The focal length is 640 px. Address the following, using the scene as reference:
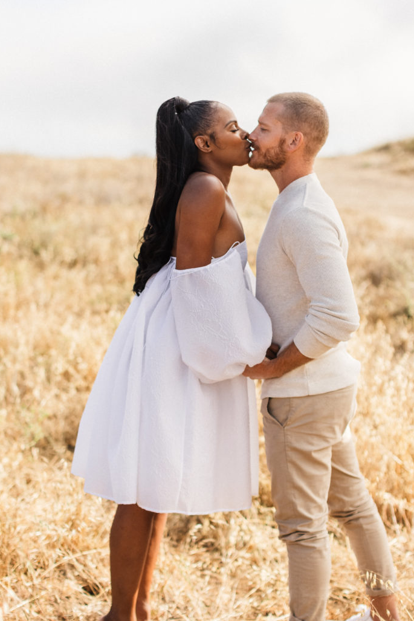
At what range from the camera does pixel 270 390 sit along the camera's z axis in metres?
2.21

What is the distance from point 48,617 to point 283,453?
1.28m

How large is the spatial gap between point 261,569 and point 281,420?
43.2 inches

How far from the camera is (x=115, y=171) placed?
15.7 meters

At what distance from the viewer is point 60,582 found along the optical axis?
288 cm

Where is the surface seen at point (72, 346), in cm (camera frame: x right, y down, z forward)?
(-93, 25, 452)

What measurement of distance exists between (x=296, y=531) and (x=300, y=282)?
0.87 m

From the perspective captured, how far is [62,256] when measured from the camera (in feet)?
23.7

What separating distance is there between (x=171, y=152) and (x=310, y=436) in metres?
1.09

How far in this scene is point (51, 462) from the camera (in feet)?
12.6

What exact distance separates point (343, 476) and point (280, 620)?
0.79 meters

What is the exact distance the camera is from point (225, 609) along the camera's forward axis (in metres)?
2.85

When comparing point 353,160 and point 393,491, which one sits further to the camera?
point 353,160

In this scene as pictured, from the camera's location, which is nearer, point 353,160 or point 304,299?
point 304,299

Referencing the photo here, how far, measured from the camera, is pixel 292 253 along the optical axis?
209 centimetres

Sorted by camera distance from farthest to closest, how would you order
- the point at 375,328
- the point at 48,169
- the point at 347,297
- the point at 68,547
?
the point at 48,169, the point at 375,328, the point at 68,547, the point at 347,297

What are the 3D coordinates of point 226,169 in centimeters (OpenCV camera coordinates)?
(7, -51, 232)

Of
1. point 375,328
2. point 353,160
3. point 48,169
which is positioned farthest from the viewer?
point 353,160

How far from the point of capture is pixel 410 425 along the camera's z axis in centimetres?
360

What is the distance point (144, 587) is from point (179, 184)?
1.56 meters

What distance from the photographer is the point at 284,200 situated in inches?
84.2

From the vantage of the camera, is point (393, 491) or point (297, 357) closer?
point (297, 357)

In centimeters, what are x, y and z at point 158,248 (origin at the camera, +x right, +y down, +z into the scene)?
(-18, -23, 238)
